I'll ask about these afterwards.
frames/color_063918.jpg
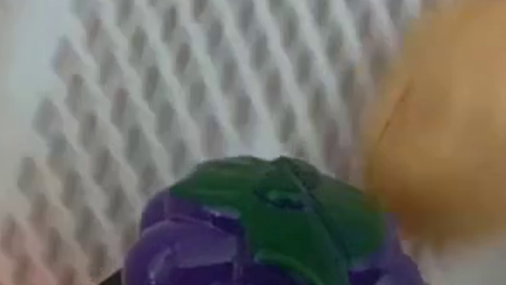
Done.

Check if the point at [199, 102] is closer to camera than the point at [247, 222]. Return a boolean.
False

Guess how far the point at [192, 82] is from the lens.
Approx. 5.2 inches.

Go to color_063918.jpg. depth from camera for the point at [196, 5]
Approx. 5.3 inches.

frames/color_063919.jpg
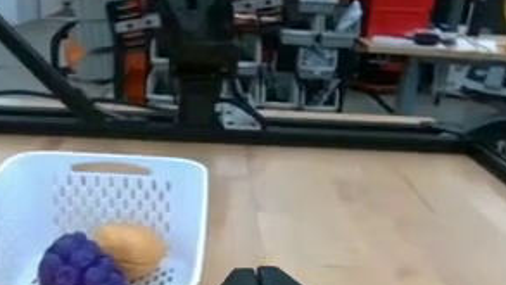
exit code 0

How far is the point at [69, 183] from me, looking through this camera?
Approx. 16.7 inches.

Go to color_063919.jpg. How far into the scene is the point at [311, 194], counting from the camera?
Approx. 23.6 inches.

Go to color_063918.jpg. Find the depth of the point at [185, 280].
Approx. 2.7 inches.

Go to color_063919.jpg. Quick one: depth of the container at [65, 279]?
Approx. 13.5 inches.

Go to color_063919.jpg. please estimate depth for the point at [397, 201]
Approx. 23.7 inches.

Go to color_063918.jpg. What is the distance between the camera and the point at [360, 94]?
Approx. 5.4 inches.

